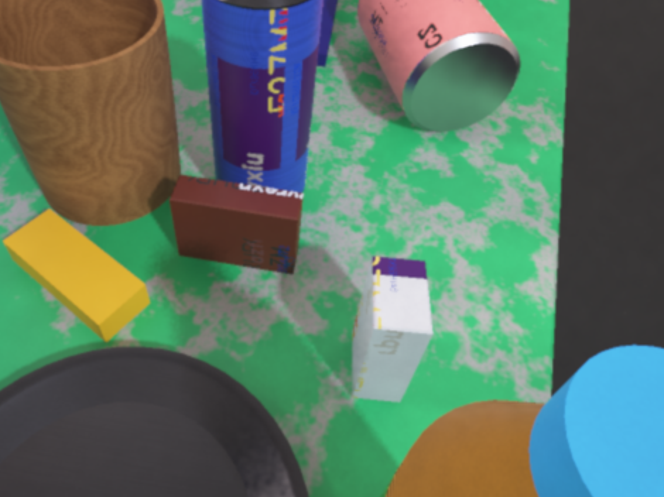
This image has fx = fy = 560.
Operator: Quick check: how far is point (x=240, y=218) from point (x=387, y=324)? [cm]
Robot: 9
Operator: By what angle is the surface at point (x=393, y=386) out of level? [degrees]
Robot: 90
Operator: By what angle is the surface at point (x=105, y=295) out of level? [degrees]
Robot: 0
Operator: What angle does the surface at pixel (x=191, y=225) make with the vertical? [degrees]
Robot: 0
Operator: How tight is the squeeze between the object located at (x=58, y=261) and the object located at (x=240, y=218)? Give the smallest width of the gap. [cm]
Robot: 3
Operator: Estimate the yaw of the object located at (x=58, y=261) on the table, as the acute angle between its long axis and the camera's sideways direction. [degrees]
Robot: 35
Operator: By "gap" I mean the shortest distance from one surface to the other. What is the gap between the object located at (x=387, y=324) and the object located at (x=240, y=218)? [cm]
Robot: 4
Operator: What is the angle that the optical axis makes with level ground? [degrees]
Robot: 53
